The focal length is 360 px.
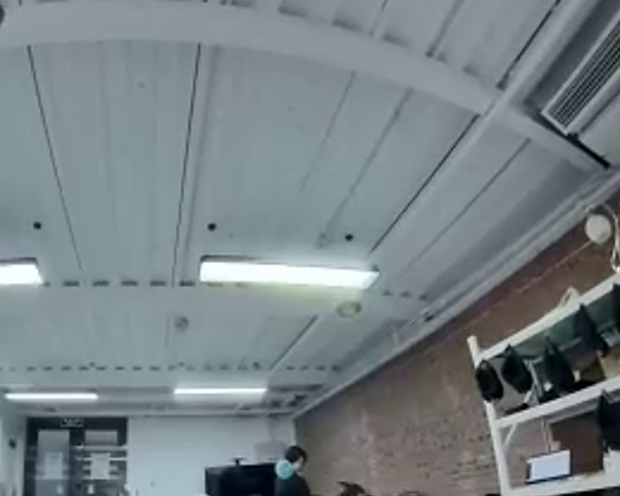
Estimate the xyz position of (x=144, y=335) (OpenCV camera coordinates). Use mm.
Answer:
(-1758, 873, 3525)

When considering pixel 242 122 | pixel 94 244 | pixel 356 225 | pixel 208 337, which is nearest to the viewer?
pixel 242 122

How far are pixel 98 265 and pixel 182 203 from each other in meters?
0.914

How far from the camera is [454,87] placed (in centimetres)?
184.6

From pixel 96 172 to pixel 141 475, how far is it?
14.952 feet

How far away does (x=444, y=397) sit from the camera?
3.368 m

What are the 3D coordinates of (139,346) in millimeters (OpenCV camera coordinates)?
(-1942, 1074, 3735)

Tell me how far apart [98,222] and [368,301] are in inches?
100.09

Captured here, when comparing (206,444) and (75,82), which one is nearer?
(75,82)

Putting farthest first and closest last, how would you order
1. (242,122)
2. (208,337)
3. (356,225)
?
(208,337) > (356,225) > (242,122)

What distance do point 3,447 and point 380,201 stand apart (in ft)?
18.170

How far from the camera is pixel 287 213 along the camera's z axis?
258.5 cm

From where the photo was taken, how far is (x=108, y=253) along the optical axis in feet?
7.964

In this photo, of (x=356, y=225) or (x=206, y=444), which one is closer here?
(x=356, y=225)

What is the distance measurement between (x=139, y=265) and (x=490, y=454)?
3.279 meters

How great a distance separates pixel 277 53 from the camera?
173.4cm

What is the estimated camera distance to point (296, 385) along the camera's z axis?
17.373 feet

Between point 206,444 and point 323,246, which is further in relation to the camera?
point 206,444

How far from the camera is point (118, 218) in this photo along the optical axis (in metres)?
2.208

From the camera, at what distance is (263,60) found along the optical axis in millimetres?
1739

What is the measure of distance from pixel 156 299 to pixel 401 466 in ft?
10.370

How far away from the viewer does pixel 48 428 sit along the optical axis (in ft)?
13.269

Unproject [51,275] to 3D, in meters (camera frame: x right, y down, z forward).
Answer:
(-2.011, 0.093, 2.410)
